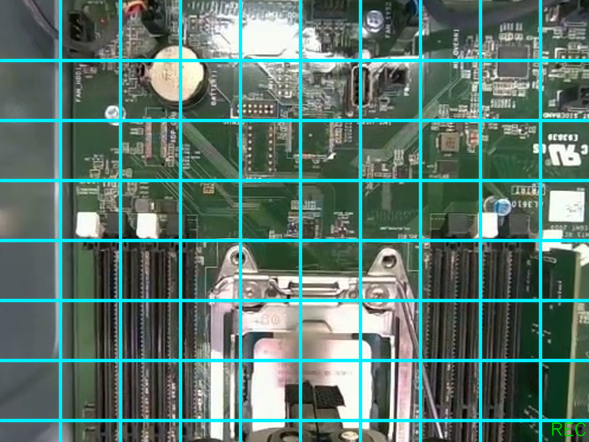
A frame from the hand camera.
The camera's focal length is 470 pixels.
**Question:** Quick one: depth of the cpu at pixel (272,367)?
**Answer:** 6.8 in.

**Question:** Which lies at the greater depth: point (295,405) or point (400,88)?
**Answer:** Point (400,88).

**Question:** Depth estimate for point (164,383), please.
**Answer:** 7.0 in.

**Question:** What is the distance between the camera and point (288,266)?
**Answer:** 7.0 in.

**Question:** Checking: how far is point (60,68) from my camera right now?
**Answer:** 6.6 in.

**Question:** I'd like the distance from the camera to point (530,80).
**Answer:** 6.9 in.

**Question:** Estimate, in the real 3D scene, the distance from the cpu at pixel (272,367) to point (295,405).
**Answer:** 1.2 in.

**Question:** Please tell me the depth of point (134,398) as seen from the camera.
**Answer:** 7.0 in.

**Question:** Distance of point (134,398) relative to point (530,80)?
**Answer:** 7.6 in.

